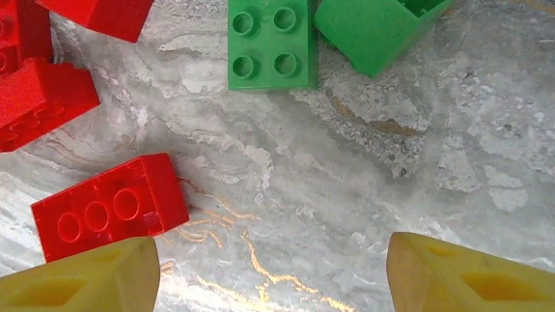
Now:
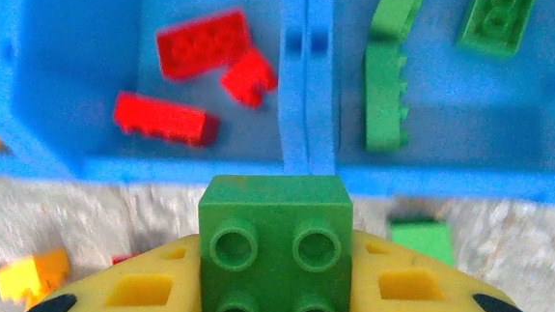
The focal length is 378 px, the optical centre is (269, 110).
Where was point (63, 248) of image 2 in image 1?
out of view
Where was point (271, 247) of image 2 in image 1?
moved
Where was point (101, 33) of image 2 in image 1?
out of view
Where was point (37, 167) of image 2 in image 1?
out of view
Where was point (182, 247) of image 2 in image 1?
on the gripper
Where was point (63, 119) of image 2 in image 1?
out of view
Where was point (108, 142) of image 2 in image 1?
out of view
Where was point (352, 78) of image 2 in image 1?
out of view
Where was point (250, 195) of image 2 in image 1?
moved
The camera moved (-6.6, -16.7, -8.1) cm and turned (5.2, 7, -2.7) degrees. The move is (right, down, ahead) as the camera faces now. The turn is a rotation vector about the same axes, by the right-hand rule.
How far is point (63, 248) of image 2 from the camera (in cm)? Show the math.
Same point in image 1: out of view, so can't triangulate
Depth by eye: about 28.5 cm
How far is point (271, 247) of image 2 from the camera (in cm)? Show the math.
Same point in image 1: it moved, so can't triangulate
Depth by eye: about 7.5 cm
